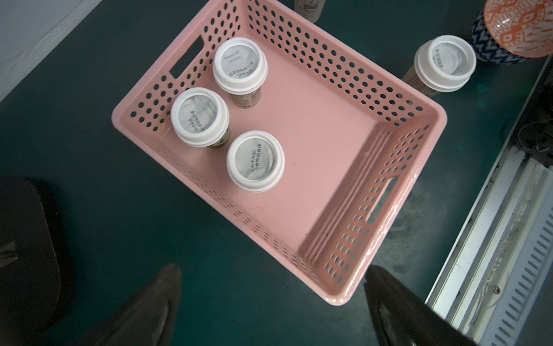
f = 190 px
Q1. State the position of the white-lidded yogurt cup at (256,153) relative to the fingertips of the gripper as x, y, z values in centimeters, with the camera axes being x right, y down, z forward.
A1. (-2.1, -6.7, 13.8)

